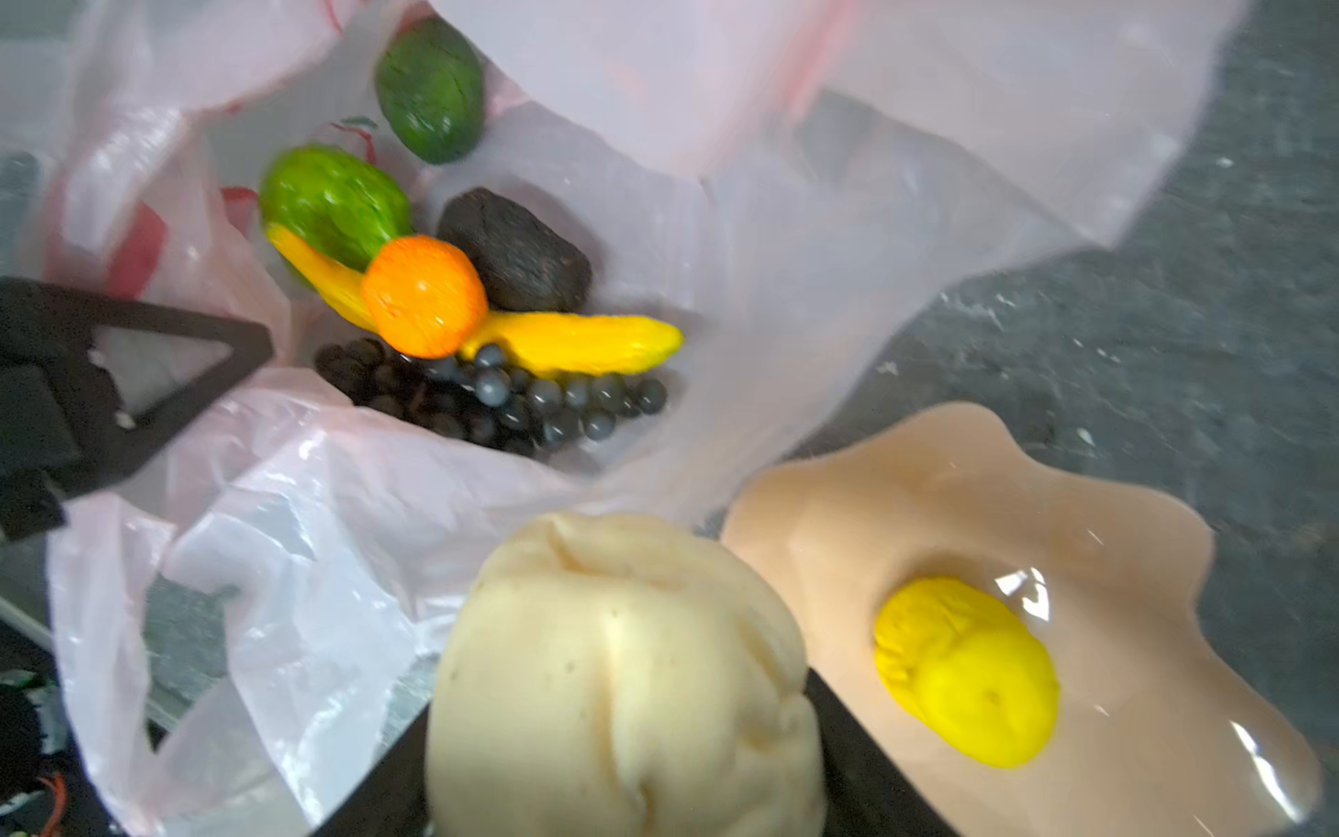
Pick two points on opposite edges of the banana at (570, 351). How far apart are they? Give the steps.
True size ≈ 3.0 cm
Edge pixels: (570, 372), (571, 313)
Size in pixels = √((571 - 570)² + (372 - 313)²) = 59 px
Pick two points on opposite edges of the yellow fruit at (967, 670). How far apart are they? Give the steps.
True size ≈ 5.8 cm
Edge pixels: (926, 725), (1012, 613)
Size in pixels = √((1012 - 926)² + (725 - 613)²) = 141 px
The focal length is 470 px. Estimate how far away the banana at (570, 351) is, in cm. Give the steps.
Distance from the camera = focal length · true size / size in pixels = 470 · 3.0 / 59 = 23.9 cm
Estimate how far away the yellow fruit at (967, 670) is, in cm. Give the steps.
Distance from the camera = focal length · true size / size in pixels = 470 · 5.8 / 141 = 19.3 cm
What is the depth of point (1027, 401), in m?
0.27
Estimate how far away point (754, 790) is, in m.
0.06
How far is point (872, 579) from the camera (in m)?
0.25
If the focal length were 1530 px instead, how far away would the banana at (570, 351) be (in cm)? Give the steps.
Distance from the camera = focal length · true size / size in pixels = 1530 · 3.0 / 59 = 77.8 cm
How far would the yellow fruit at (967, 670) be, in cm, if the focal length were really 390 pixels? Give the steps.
Distance from the camera = focal length · true size / size in pixels = 390 · 5.8 / 141 = 16.0 cm
